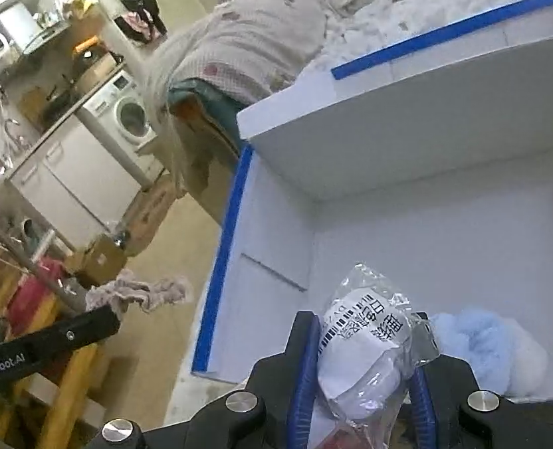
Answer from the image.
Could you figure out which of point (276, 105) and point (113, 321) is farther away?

Point (276, 105)

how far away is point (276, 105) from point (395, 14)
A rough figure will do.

0.7 m

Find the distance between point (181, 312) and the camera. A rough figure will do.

1.6 m

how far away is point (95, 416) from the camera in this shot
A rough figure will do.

1.4 m

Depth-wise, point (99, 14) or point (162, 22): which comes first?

Point (99, 14)

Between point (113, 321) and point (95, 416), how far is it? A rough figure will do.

1.5 m

